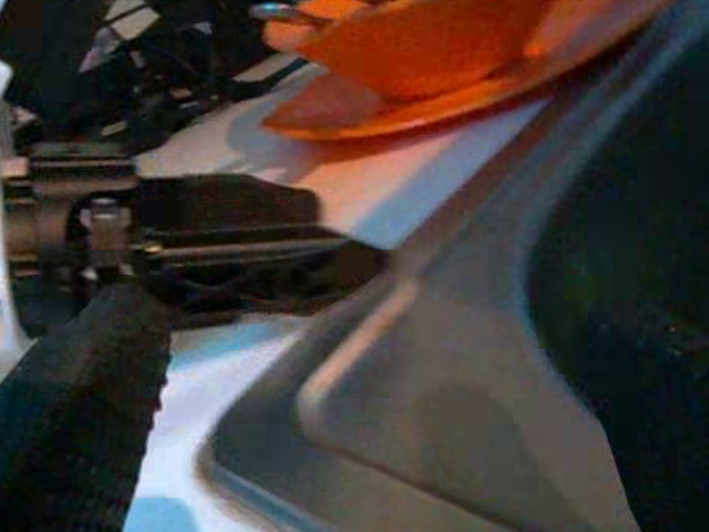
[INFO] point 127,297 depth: 91 millimetres
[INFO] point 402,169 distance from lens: 290 millimetres
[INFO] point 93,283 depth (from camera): 173 millimetres
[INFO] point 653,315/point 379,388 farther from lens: point 379,388
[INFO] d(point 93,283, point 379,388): 84 millimetres
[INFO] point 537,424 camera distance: 141 millimetres
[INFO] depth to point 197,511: 155 millimetres
